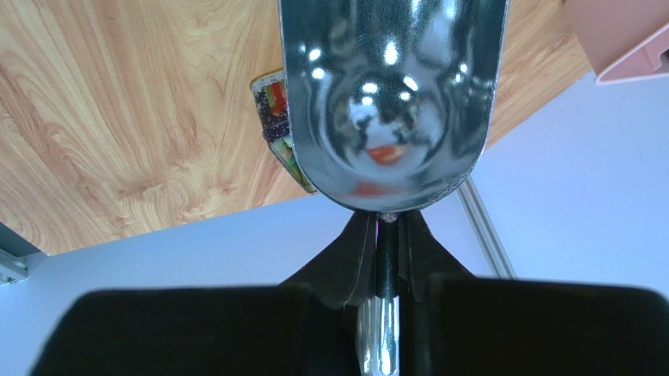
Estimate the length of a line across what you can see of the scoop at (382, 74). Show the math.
Physical span ≈ 5.7 cm
Endpoints: (287, 74), (497, 74)
Apparent span = 497 − 287 = 210 px
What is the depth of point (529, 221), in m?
0.73
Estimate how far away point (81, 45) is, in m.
0.22
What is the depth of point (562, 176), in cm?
65.4
